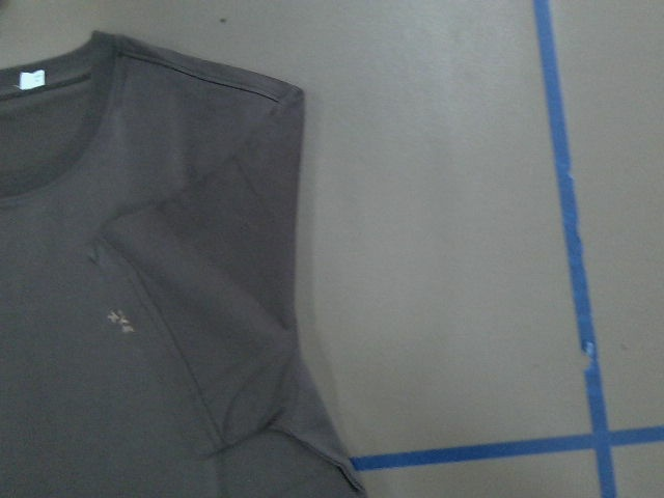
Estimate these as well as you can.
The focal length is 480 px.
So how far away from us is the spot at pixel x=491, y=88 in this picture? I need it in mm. Estimated at 321 mm.
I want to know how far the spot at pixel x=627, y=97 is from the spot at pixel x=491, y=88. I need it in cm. Just about 8.6 cm.
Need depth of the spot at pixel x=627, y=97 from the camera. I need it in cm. Approximately 31.1 cm.
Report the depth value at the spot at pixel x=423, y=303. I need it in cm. I'd estimate 32.2 cm.
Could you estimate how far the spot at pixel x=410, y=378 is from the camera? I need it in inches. That's 12.6 in.
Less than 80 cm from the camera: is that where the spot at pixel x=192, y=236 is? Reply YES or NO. YES
